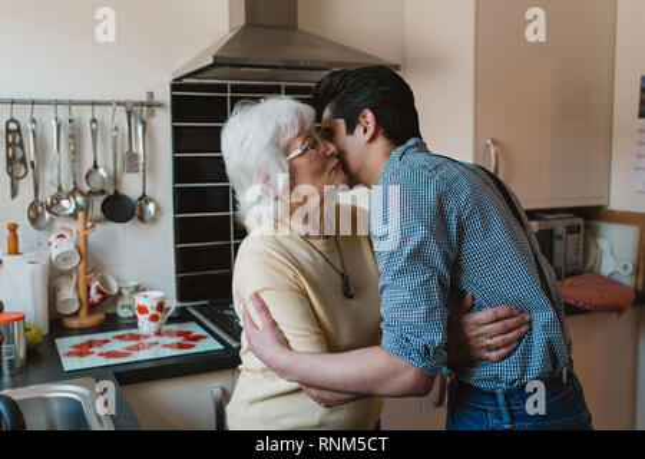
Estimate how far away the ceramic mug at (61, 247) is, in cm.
202.1
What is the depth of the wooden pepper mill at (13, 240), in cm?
196.1
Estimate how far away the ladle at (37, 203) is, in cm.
204.3
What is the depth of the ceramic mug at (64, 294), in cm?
206.6
